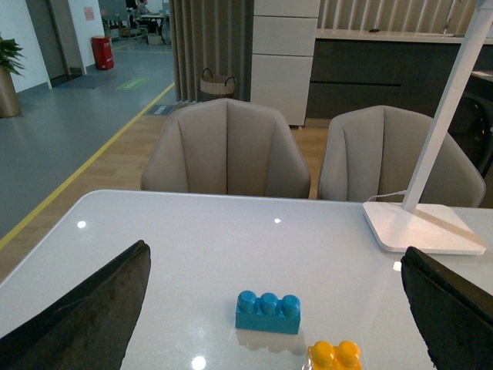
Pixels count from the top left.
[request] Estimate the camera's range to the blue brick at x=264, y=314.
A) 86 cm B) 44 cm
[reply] B) 44 cm
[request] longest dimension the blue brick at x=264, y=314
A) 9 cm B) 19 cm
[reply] A) 9 cm
